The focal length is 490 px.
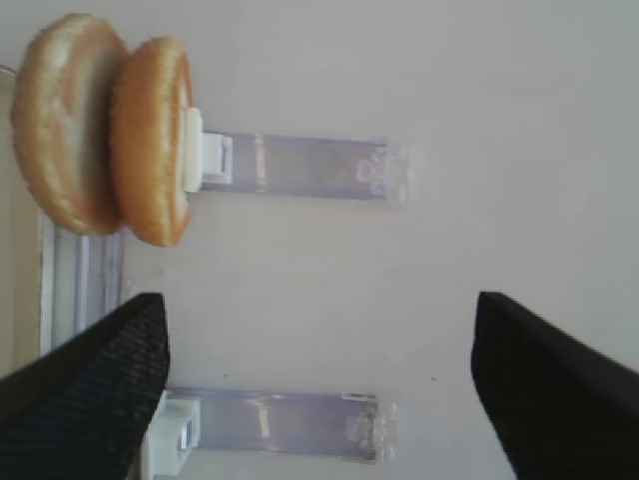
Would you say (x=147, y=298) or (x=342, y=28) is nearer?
(x=147, y=298)

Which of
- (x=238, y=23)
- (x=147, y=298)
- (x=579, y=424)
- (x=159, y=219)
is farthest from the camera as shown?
(x=238, y=23)

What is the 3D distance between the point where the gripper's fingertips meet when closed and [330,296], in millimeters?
161

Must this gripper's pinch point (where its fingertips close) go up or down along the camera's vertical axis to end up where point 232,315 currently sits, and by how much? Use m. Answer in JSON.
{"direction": "down", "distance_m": 0.028}

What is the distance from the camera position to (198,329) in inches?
11.15

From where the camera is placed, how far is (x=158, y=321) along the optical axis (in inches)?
4.53

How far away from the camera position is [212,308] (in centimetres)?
28.3

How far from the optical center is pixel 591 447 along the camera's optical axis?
7.4 cm

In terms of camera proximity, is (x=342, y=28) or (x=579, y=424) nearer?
(x=579, y=424)

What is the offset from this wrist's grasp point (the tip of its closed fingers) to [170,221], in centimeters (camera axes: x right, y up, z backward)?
(-6.2, 2.6, -7.9)

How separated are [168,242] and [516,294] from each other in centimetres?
19.6

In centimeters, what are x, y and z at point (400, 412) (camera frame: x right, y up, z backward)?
(4.6, -11.0, -28.6)

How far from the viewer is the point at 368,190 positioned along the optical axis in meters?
0.280

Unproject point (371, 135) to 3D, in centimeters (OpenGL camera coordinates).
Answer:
(2.8, 5.1, -27.8)

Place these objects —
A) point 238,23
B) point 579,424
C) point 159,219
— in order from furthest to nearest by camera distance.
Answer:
1. point 238,23
2. point 159,219
3. point 579,424

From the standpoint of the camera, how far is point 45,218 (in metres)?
0.279

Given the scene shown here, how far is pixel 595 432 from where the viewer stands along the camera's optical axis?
0.073 metres

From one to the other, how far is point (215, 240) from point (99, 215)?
84 mm

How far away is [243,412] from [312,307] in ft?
0.240

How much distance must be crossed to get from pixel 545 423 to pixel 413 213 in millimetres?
197

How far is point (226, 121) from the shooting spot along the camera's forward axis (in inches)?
10.90

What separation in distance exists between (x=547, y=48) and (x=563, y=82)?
0.069 ft

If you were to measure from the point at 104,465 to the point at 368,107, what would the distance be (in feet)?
0.746

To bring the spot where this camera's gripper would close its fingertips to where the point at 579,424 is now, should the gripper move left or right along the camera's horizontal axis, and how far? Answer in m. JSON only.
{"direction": "right", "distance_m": 0.041}

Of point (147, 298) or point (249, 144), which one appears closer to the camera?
point (147, 298)

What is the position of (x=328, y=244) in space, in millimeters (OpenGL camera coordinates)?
(4, -12, -281)

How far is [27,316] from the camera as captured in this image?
0.282 metres
